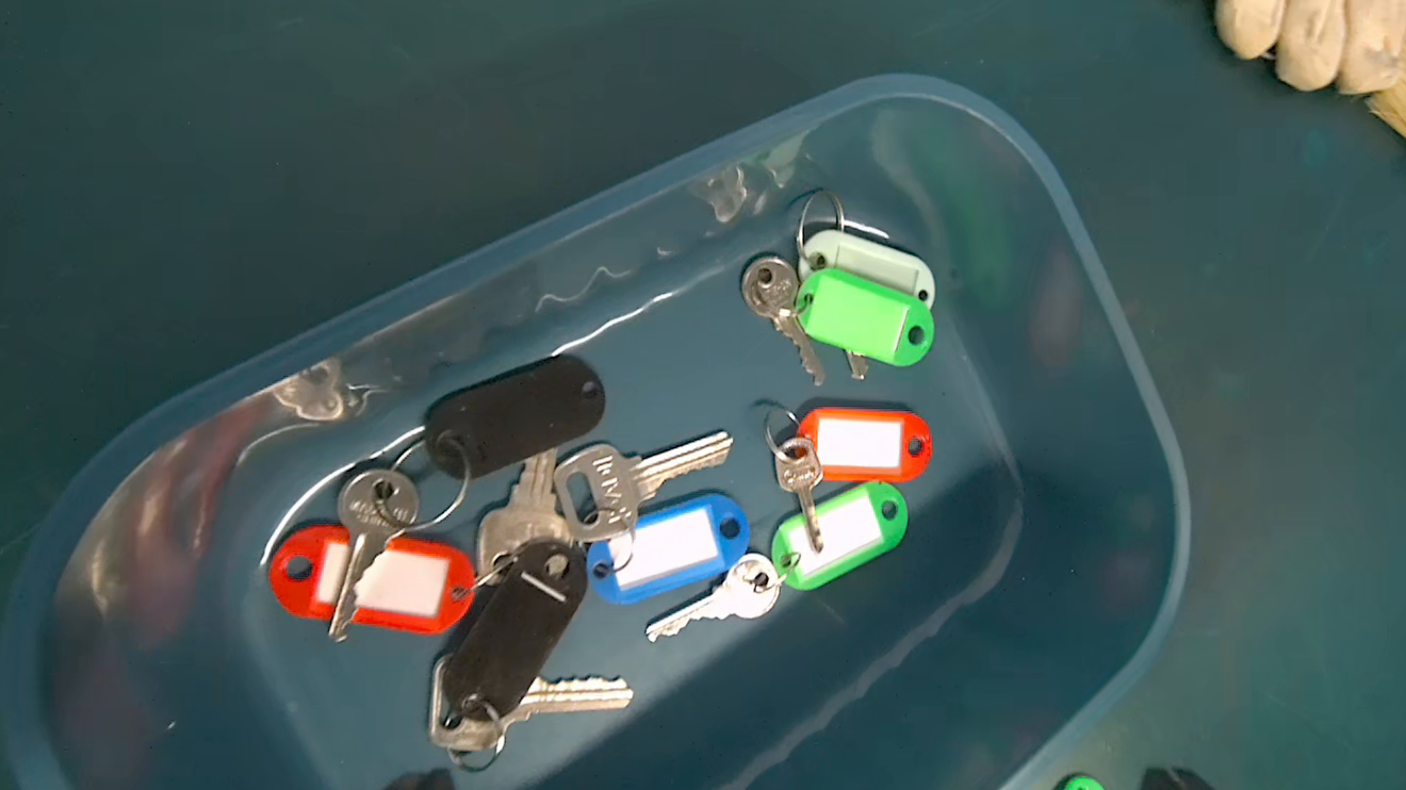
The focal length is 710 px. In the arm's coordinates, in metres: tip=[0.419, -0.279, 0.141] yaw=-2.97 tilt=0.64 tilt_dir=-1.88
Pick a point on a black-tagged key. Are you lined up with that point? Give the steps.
Black-tagged key: pixel (528, 410)
Where the gripper would land if lowered straight down: (664, 580)
Gap right in the picture ≈ -0.039 m
Gap up in the picture ≈ 0.046 m
Picture right, in the arm's axes = (cos(yaw), sin(yaw)) = (cos(-2.97), sin(-2.97)) = (-0.985, -0.171)
Picture up, in the arm's axes = (-sin(yaw), cos(yaw)) = (0.171, -0.985)
Move = gap right × picture right + gap up × picture up = -0.039 × (-0.985, -0.171) + 0.046 × (0.171, -0.985) = (0.046, -0.039) m
Target = tip + move = (0.419, -0.279) + (0.046, -0.039) = (0.465, -0.318) m
Distance to move = √(0.046² + (-0.039)²) = 0.060 m
Lined up (within 0.02 m)? 0.060 ≥ 0.02, so no
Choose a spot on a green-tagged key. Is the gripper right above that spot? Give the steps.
Green-tagged key: pixel (855, 316)
Where the gripper would land if lowered straight down: (664, 580)
Gap right in the picture ≈ 0.059 m
Gap up in the picture ≈ 0.074 m
Picture right, in the arm's axes = (cos(yaw), sin(yaw)) = (cos(-2.97), sin(-2.97)) = (-0.985, -0.171)
Picture up, in the arm's axes = (-sin(yaw), cos(yaw)) = (0.171, -0.985)
Move = gap right × picture right + gap up × picture up = 0.059 × (-0.985, -0.171) + 0.074 × (0.171, -0.985) = (-0.045, -0.083) m
Target = tip + move = (0.419, -0.279) + (-0.045, -0.083) = (0.374, -0.362) m
Distance to move = √((-0.045)² + (-0.083)²) = 0.094 m
Lined up (within 0.02 m)? 0.094 ≥ 0.02, so no
